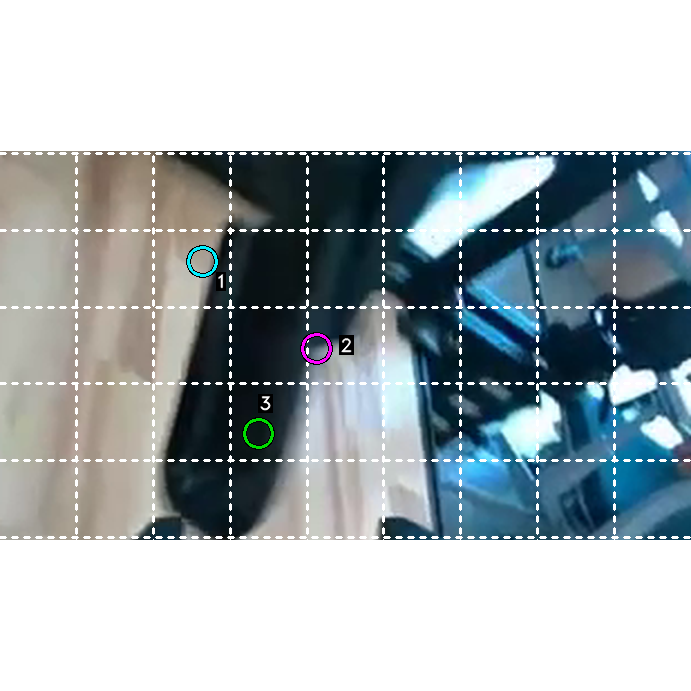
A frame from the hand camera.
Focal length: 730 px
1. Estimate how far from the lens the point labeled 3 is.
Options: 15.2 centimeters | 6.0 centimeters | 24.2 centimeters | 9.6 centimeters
15.2 centimeters
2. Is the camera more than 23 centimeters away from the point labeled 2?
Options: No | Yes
No
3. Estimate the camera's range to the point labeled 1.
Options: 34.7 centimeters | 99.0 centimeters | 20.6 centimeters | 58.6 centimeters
58.6 centimeters
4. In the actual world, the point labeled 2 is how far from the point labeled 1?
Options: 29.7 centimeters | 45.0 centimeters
45.0 centimeters
